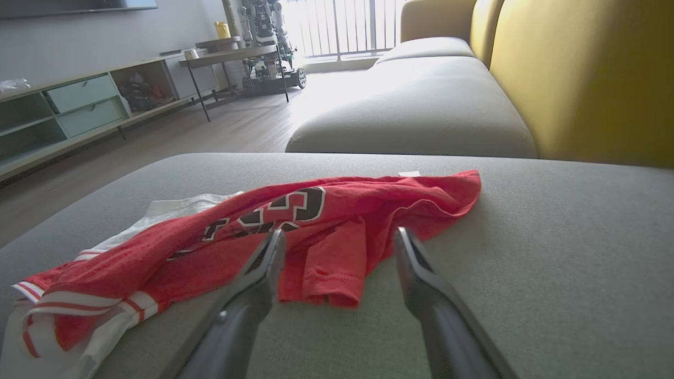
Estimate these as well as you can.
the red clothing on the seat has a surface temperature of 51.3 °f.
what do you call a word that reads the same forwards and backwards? a palindrome
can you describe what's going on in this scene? a red and white piece of clothing with dark lettering lies crumpled on a grey cushioned seat, with two dark gripper fingers reaching toward it. behind it are more grey seat cushions with yellow backs, a low cabinet along the wall, and a bright window with a railing.
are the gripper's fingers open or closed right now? the gripper is open, with a clear gap between its two fingers.
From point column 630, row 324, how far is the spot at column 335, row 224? About 21.2 centimeters, straight-line.
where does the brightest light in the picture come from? it comes from the window area with the railing at the back of the room.
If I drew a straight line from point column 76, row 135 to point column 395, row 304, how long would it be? Around 236.4 centimeters.
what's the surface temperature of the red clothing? 51.3 °f
